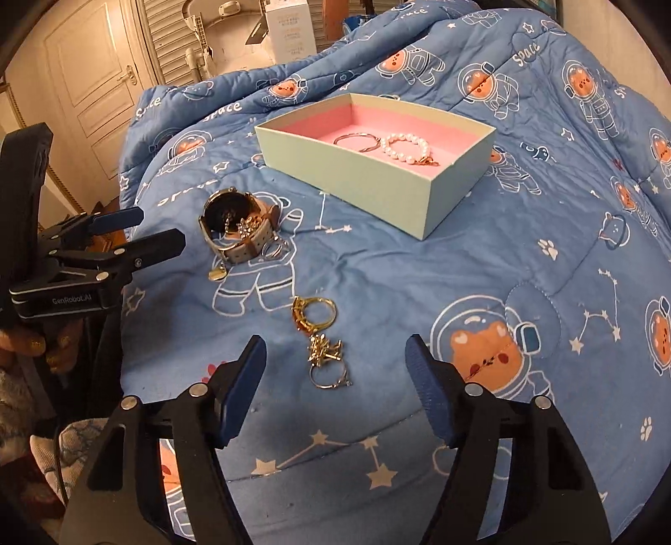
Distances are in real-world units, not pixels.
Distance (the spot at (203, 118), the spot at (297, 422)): 18.8 in
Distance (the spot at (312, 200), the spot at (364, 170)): 2.3 in
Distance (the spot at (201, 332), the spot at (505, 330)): 7.1 in
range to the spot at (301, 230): 7.3 in
